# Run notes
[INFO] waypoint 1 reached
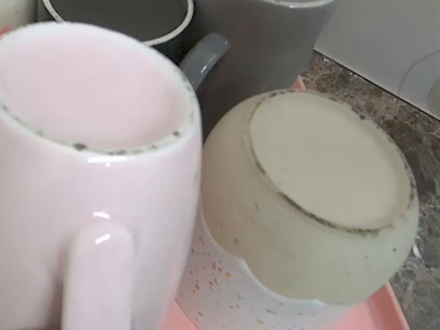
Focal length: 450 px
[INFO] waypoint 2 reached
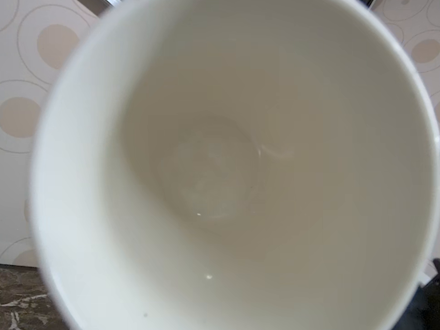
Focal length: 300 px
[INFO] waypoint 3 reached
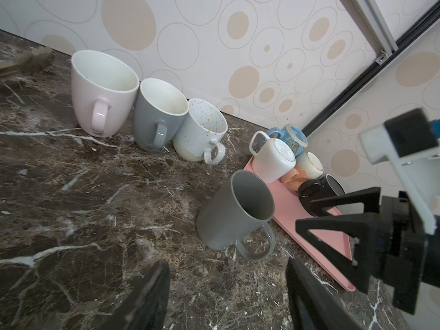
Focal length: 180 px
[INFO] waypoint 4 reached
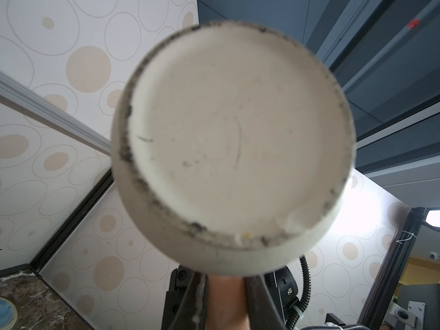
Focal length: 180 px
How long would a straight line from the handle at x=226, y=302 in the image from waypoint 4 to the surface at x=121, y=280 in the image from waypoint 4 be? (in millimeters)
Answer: 741 millimeters
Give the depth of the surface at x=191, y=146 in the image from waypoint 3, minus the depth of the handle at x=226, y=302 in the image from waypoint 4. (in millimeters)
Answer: 278 millimeters
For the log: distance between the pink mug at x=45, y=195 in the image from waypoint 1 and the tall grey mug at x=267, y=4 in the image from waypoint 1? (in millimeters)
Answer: 164 millimeters
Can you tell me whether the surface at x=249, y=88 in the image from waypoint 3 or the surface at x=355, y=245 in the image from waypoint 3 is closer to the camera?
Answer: The surface at x=355, y=245 in the image from waypoint 3
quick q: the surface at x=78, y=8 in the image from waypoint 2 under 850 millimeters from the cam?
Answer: Yes
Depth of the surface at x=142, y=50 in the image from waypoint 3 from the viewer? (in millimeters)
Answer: 454 millimeters
